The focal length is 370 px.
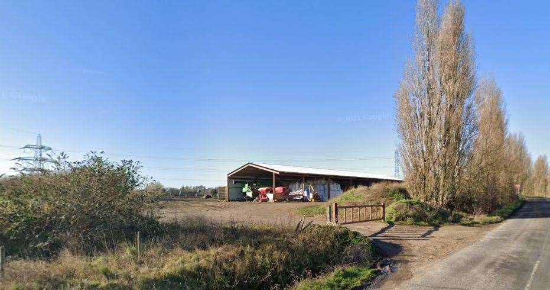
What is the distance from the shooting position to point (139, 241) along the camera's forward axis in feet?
29.1

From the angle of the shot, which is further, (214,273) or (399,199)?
(399,199)

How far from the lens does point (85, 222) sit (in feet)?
33.8

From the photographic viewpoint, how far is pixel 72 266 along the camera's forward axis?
25.5 feet

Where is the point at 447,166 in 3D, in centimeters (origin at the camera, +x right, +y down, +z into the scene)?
(1155, 140, 2508)

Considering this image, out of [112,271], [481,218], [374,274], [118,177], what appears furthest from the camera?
[481,218]

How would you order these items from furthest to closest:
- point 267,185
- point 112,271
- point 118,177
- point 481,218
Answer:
point 267,185 > point 481,218 > point 118,177 > point 112,271

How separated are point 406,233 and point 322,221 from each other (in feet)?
13.8

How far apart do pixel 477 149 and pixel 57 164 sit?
2743 cm

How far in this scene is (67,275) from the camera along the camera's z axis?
7336 millimetres

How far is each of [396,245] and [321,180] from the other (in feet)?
92.1

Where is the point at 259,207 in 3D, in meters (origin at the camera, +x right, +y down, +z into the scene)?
(-1.20, 4.86, 29.17)

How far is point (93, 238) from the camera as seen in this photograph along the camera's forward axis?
1023cm

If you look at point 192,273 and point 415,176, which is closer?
point 192,273

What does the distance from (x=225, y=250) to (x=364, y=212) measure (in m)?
13.0

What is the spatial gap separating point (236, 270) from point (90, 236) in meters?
4.64

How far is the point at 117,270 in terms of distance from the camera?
25.3ft

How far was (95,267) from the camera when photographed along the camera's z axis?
7895 millimetres

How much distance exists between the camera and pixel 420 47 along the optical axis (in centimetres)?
2641

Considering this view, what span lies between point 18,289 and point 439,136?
2445 centimetres

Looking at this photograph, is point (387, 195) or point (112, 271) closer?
point (112, 271)

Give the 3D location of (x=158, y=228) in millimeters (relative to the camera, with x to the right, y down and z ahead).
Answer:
(-3527, 2520, 11289)

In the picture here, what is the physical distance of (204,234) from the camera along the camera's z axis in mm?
10156
